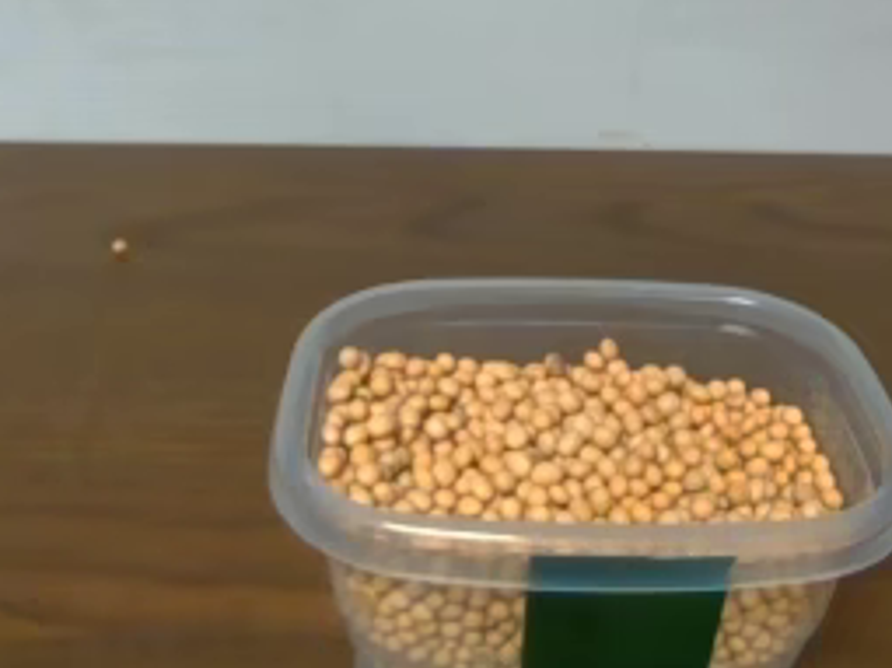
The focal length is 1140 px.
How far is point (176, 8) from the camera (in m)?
0.575
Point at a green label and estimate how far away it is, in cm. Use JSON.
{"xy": [620, 613], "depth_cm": 26.2}
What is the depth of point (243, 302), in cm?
47.2
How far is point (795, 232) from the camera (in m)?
0.538
